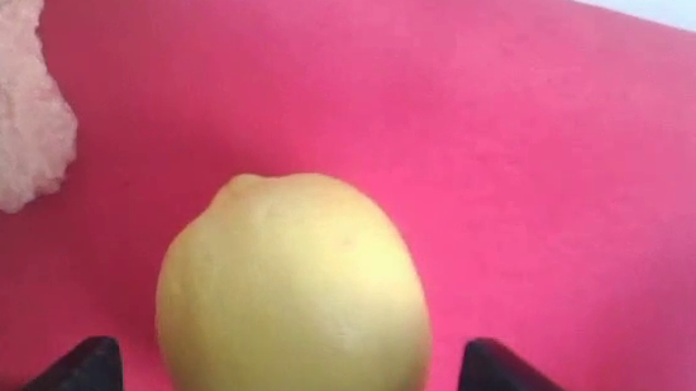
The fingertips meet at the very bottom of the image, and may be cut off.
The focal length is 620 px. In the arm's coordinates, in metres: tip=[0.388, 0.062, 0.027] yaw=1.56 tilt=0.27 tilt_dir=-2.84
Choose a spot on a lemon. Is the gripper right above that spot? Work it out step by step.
Lemon: pixel (291, 310)
Spot straight below the gripper: (296, 383)
Offset right in the image ≈ 0.000 m
Offset up in the image ≈ 0.017 m
Image right, in the arm's axes = (cos(yaw), sin(yaw)) = (cos(1.56), sin(1.56)) = (0.011, 1.000)
Image up, in the arm's axes = (-sin(yaw), cos(yaw)) = (-1.000, 0.011)
Move = offset right × image right + offset up × image up = 0.000 × (0.011, 1.000) + 0.017 × (-1.000, 0.011) = (-0.017, 0.000) m
Goal = tip + move = (0.388, 0.062) + (-0.017, 0.000) = (0.371, 0.062) m
Distance to move = √((-0.017)² + 0.000²) = 0.017 m
Lined up (within 0.02 m)? 0.017 < 0.02, so yes
